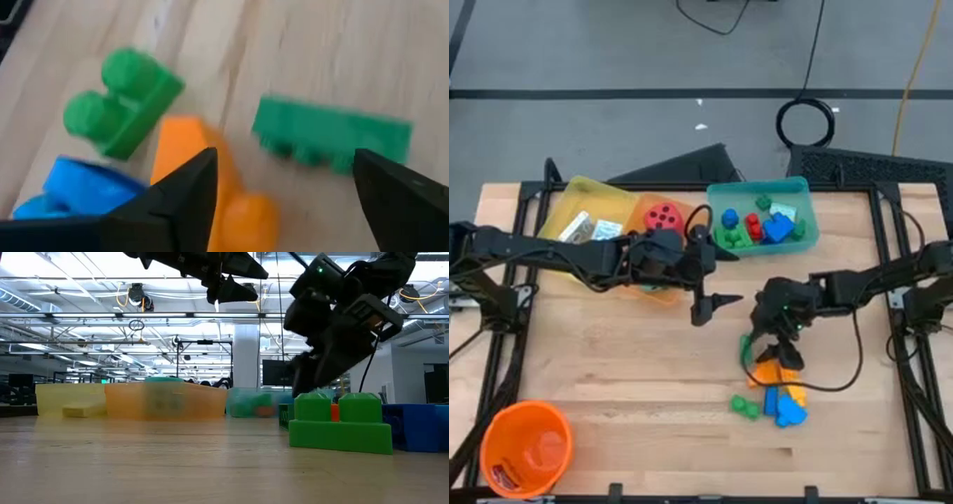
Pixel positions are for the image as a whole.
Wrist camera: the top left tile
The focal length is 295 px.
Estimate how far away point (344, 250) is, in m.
0.128
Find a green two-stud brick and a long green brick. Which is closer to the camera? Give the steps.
Green two-stud brick: pixel (124, 109), depth ~ 17.0 cm
Long green brick: pixel (332, 135), depth ~ 12.4 cm
Compare the depths: 12.4 < 17.0
Closer: long green brick
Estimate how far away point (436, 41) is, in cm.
14.7
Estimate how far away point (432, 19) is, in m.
0.151
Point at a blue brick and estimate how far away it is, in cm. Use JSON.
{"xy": [79, 190], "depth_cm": 14.4}
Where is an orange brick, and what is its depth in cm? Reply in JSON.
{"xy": [248, 224], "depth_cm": 11.6}
